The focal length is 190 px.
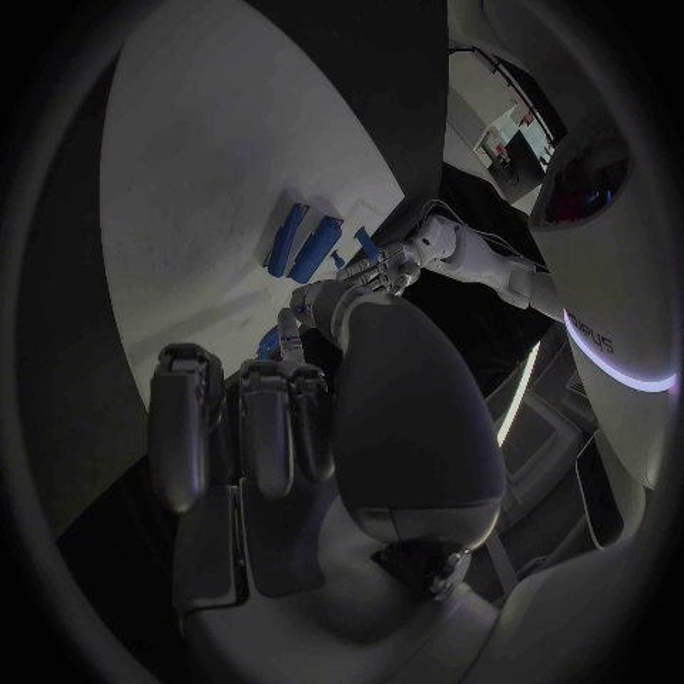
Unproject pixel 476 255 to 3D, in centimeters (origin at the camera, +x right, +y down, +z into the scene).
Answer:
(35.2, -17.3, 39.1)

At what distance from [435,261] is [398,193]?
195mm

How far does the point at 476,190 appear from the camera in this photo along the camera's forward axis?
941 millimetres

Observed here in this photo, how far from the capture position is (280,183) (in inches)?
4.28

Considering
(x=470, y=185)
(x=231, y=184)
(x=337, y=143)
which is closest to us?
(x=231, y=184)

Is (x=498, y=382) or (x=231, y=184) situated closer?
(x=231, y=184)

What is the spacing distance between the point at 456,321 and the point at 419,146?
42.40 inches

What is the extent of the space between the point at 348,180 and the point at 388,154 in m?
0.06

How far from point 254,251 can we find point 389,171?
180 millimetres

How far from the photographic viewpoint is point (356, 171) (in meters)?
0.16

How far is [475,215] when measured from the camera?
0.95 meters

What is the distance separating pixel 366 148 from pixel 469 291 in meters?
1.26

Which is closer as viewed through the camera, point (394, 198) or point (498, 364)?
point (394, 198)

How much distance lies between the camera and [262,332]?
0.32m

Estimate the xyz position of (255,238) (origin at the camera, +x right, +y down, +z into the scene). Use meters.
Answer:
(-0.063, -0.064, 0.134)

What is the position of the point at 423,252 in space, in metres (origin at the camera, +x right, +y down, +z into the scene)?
(0.195, -0.159, 0.387)

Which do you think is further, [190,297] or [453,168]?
[453,168]

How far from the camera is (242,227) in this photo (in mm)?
115

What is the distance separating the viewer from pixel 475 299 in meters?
1.07

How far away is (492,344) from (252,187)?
148.8 cm

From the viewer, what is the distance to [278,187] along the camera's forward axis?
0.11 m

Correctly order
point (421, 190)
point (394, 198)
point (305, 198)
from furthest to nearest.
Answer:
point (421, 190), point (394, 198), point (305, 198)

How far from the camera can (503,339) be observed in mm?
1075
